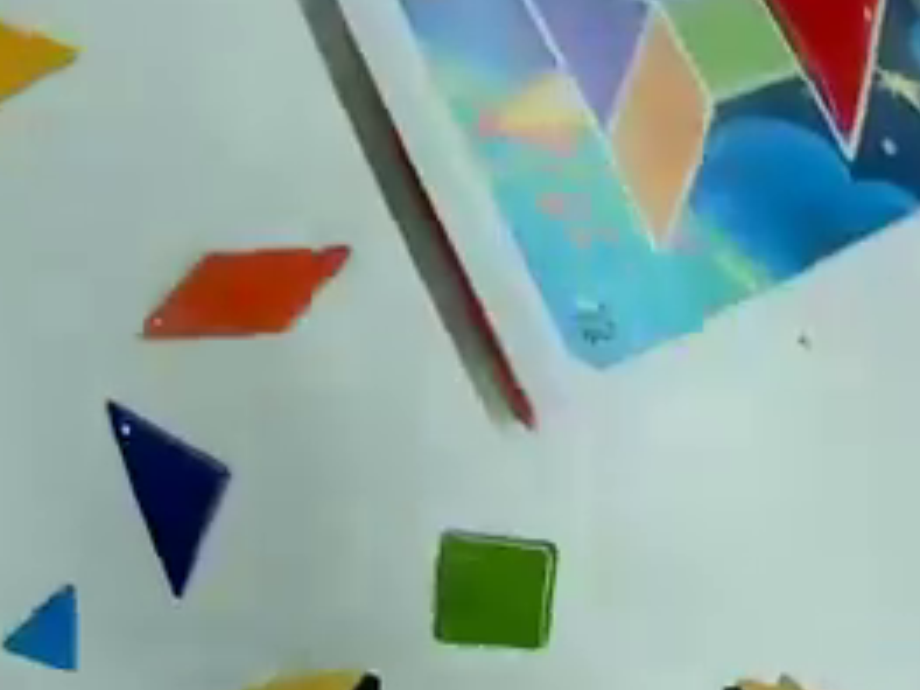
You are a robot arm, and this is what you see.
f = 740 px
**Question:** Where in the image do you see the pattern sheet, and how far from the camera (in millimetres)?
**Answer:** <641, 19>, 182 millimetres

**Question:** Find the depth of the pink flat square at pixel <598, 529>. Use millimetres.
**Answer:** not in view

**Question:** Point to an orange parallelogram.
**Answer:** <250, 292>

**Question:** Where in the image can you see a dark blue triangle?
**Answer:** <166, 492>

**Question:** Does the photo show a green square?
**Answer:** yes

